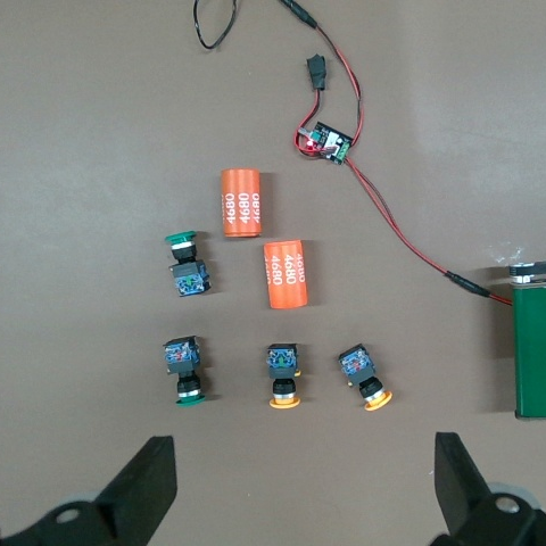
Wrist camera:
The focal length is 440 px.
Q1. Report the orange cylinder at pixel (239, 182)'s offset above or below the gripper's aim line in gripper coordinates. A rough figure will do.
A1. 14 centimeters up

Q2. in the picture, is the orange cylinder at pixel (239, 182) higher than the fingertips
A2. yes

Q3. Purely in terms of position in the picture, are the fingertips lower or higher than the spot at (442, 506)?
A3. higher

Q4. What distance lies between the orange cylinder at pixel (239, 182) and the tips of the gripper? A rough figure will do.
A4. 41 centimeters

